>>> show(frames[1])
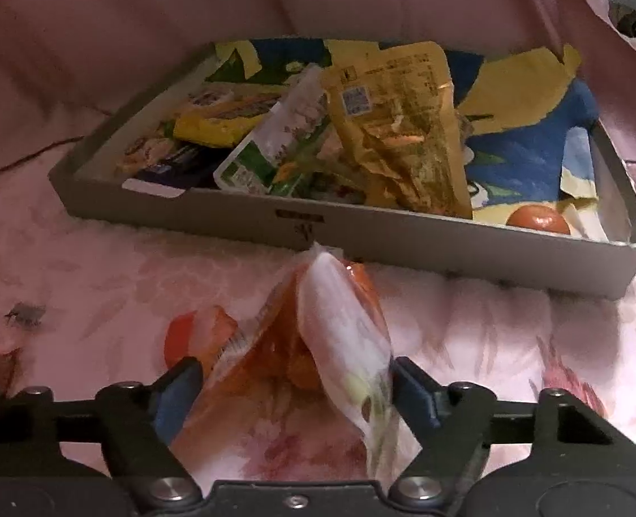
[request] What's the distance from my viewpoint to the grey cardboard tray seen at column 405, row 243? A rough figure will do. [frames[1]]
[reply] 193 mm
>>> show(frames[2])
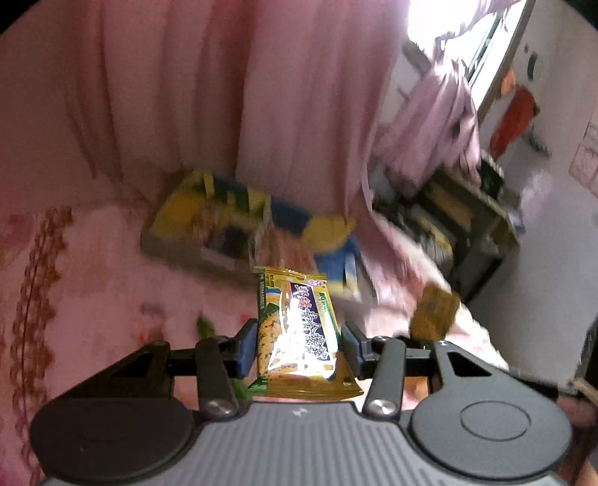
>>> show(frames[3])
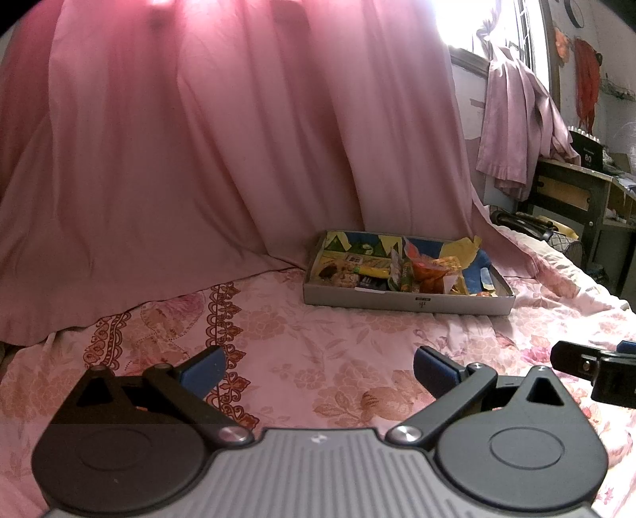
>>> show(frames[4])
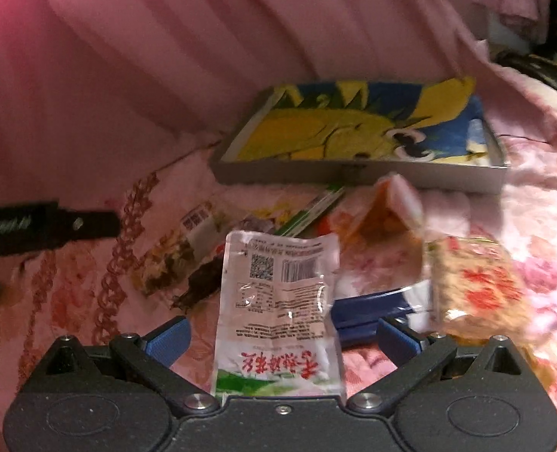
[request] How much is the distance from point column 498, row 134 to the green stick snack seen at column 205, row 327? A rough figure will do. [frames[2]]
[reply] 1655 mm
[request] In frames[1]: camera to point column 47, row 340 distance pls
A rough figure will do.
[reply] 186 mm
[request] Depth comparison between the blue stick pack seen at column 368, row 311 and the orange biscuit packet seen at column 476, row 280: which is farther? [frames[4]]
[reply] The blue stick pack
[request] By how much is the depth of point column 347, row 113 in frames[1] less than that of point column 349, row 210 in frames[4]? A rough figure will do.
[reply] 91 mm
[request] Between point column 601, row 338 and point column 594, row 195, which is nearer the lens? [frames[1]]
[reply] Point column 601, row 338
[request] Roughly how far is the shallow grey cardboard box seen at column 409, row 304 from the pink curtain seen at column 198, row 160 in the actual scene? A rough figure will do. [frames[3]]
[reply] 456 mm
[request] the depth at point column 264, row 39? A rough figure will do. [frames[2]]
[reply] 343 mm
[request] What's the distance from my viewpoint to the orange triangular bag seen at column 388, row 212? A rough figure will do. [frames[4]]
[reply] 229 mm
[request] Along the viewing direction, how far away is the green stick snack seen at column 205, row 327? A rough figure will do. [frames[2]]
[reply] 288 mm
